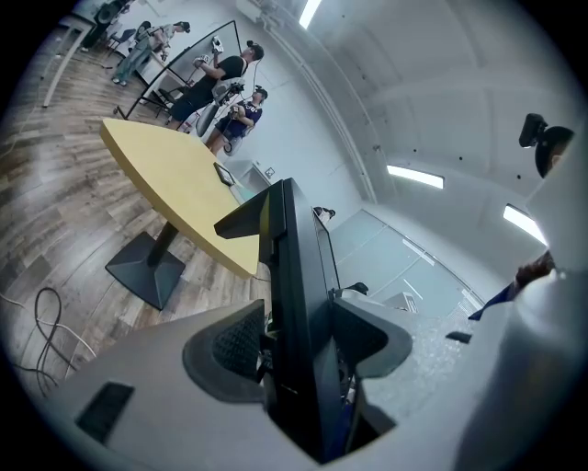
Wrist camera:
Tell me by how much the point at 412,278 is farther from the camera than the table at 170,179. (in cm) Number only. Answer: 171
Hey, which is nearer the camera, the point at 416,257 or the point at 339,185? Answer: point at 416,257
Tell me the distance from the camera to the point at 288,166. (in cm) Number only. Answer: 314
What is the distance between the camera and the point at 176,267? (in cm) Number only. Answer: 79
